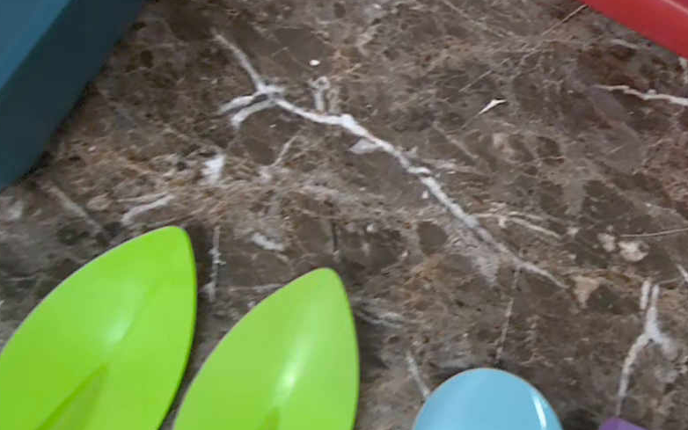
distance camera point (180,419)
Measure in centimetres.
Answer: 27.6 centimetres
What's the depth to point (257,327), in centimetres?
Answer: 28.3 centimetres
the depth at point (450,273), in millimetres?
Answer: 300 millimetres
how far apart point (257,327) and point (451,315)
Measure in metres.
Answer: 0.092 metres
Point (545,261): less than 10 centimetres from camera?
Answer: no
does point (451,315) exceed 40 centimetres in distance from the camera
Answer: no
